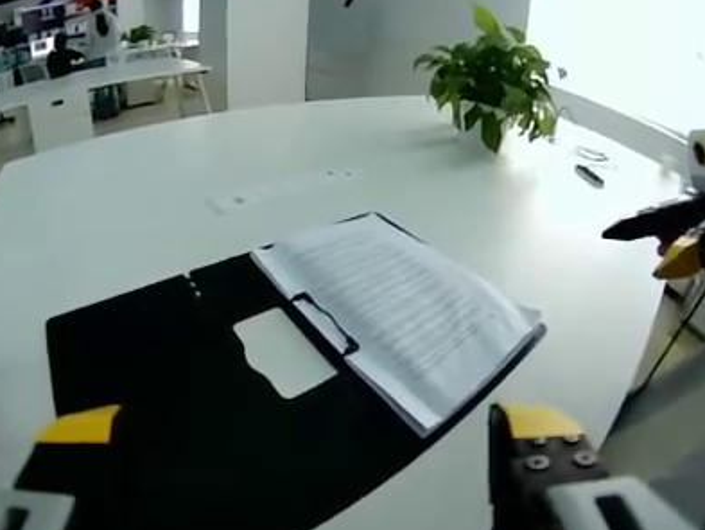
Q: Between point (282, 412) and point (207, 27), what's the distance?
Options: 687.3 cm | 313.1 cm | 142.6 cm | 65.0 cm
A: 313.1 cm
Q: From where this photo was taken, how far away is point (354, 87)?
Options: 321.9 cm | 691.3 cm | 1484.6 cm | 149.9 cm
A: 321.9 cm
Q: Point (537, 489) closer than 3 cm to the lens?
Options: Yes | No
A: No
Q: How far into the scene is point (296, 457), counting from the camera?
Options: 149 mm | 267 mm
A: 267 mm
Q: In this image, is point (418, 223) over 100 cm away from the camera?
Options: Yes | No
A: No
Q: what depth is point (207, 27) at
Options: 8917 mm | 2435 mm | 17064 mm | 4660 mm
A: 2435 mm
